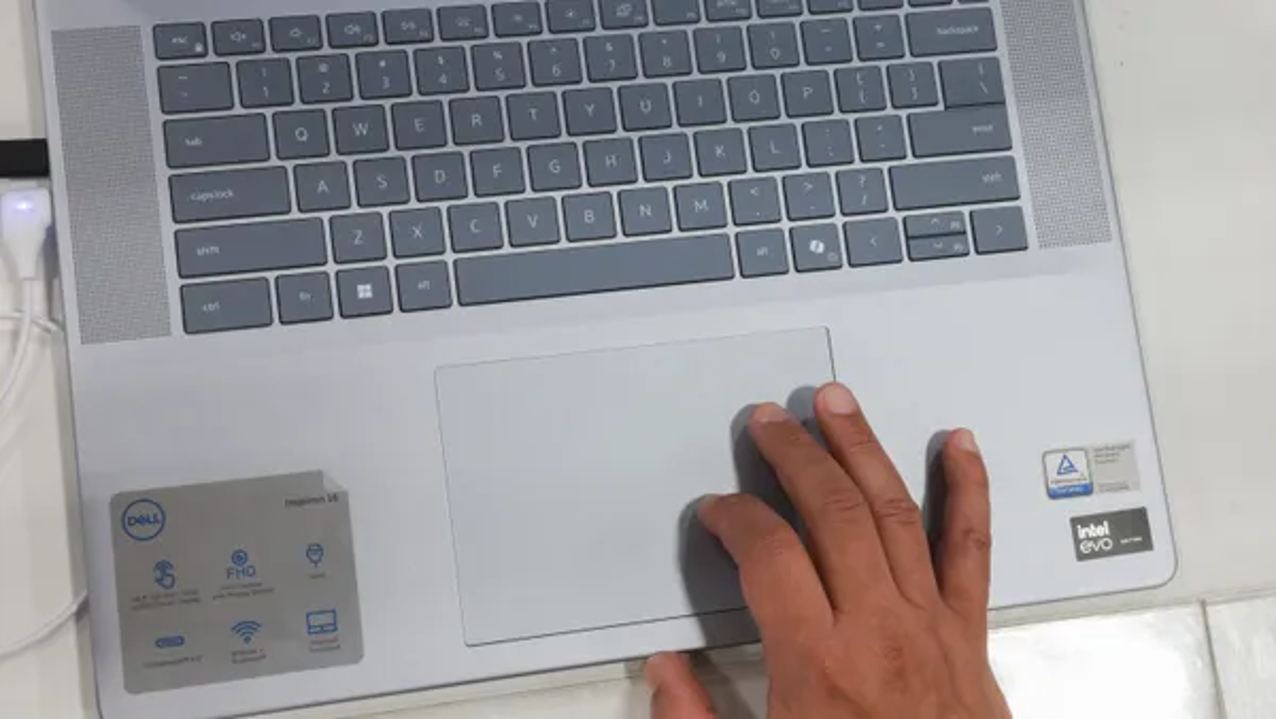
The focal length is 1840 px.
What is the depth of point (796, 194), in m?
0.621
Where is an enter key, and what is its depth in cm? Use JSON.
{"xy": [960, 132], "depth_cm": 63.4}
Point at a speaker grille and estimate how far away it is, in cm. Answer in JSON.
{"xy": [111, 186], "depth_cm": 59.4}
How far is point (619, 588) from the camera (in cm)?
60.3
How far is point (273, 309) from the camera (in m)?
0.595
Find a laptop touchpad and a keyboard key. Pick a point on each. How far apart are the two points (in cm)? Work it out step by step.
Laptop touchpad: at (607, 477), depth ≈ 60.6 cm
Keyboard key: at (594, 269), depth ≈ 61.1 cm
Offset across the image ≈ 6.9 cm
Depth offset = 61.1 − 60.6 = 0.5 cm
Total distance = √(offset across the image² + depth offset²) = √(6.9² + 0.5²) = 6.9 cm
